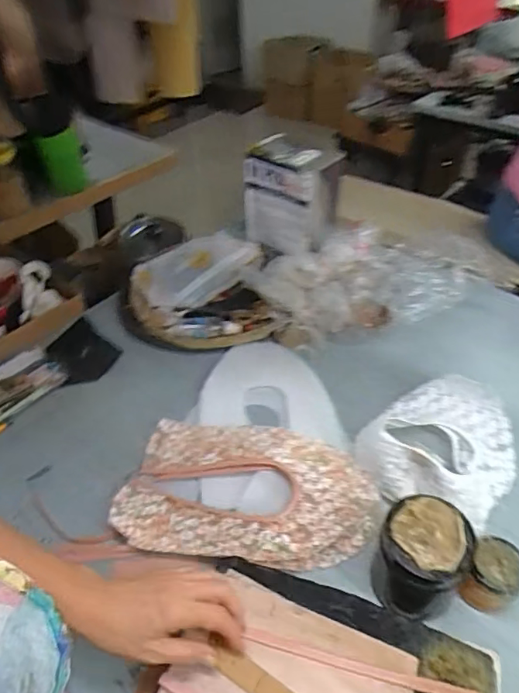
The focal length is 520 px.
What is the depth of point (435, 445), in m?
0.634
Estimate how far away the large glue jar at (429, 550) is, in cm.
55.3
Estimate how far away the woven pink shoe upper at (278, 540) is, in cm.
67.0
